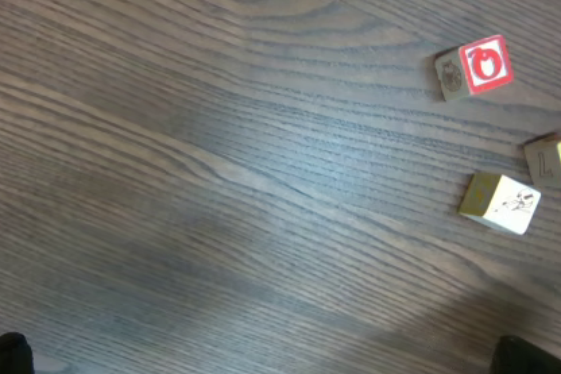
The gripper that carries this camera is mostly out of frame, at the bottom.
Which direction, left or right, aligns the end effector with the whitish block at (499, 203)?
right
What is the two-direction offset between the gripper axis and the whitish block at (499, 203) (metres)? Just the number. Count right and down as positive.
[0.154, 0.047]
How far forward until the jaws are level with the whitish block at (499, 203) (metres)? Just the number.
0.174
